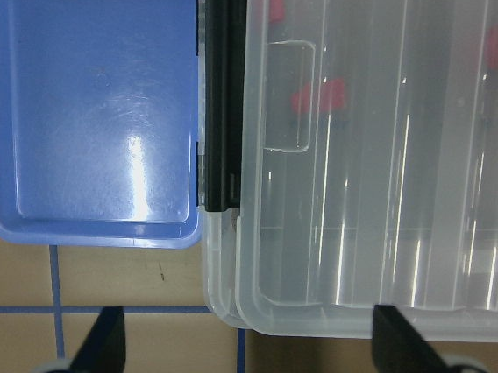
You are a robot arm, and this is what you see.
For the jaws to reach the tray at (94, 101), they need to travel 163 millimeters left, 99 millimeters up and 336 millimeters forward.
